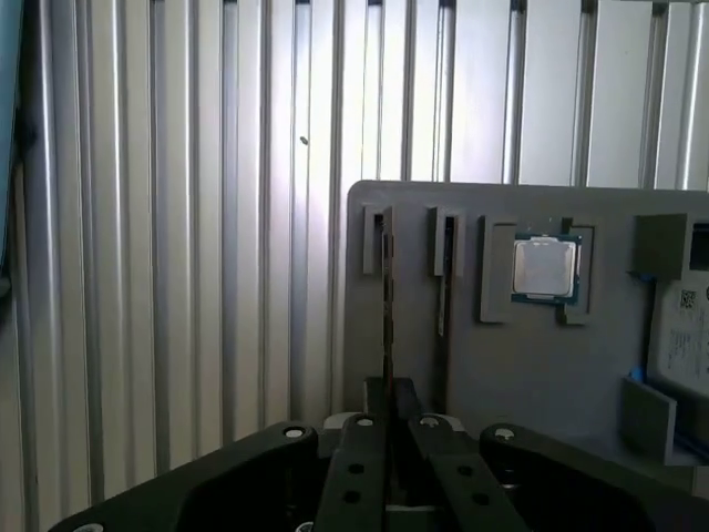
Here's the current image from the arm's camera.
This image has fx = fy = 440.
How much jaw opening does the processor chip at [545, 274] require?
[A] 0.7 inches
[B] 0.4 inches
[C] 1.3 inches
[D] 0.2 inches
[C]

